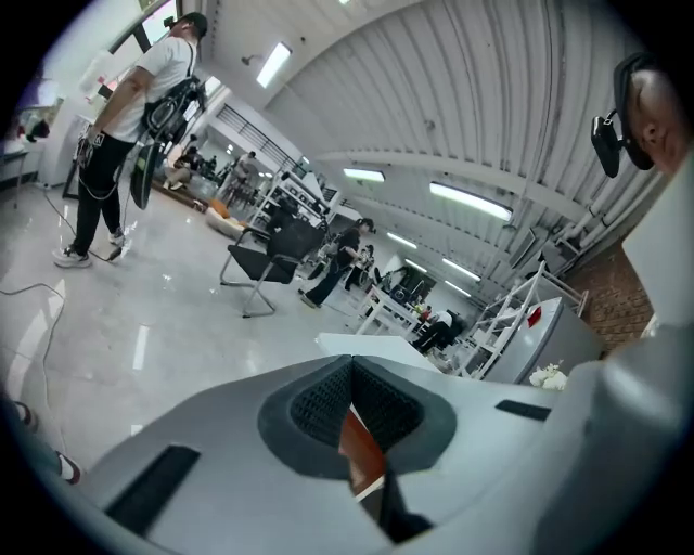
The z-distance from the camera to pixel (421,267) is 5.11 metres.
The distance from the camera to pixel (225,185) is 3.70 metres.
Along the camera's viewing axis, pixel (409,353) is 0.65 metres out.
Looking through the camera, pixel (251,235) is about 3.18 metres away.
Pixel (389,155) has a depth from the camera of 2.48 metres.
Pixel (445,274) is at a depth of 4.79 metres.
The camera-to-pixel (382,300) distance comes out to 1.85 metres.
